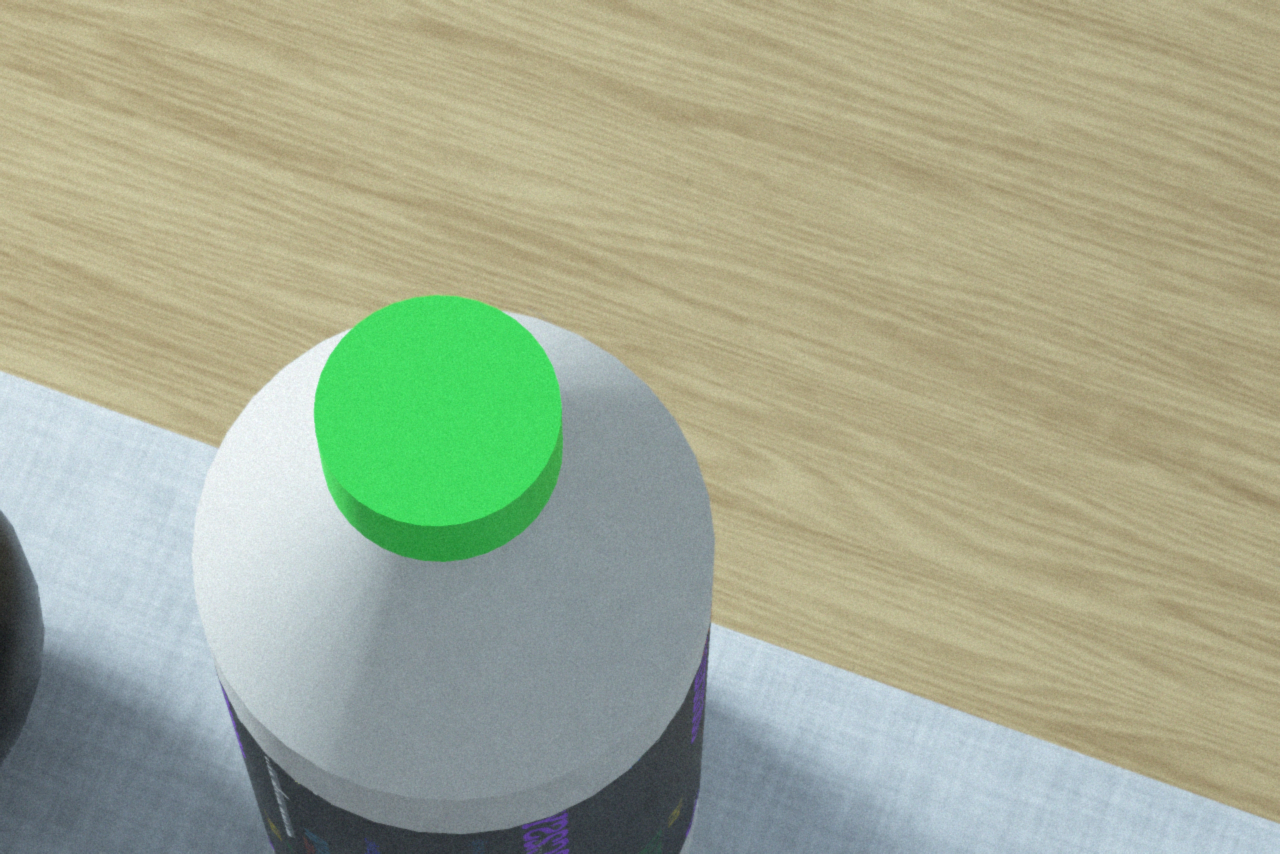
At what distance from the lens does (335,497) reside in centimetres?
48.6

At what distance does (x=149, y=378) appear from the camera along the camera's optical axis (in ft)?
5.069

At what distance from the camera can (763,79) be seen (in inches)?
62.70

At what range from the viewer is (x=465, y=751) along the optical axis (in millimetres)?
510

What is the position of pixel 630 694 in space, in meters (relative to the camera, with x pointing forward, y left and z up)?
(0.515, 0.001, -0.035)

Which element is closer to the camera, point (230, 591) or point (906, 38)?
point (230, 591)

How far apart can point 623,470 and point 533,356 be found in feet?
0.113

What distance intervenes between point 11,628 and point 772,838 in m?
0.126

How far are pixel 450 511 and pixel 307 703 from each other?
4.9 centimetres

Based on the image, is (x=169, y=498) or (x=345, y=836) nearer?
(x=345, y=836)

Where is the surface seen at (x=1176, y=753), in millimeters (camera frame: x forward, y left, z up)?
(1492, -202, -123)

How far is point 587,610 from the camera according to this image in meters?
0.505

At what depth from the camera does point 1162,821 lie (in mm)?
633

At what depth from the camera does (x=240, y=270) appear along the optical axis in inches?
61.48

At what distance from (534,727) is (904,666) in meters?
1.002

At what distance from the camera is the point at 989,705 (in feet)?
4.917

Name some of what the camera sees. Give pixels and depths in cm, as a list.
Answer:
- bottle (461, 593): 49.5 cm

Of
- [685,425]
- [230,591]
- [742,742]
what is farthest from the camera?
[685,425]
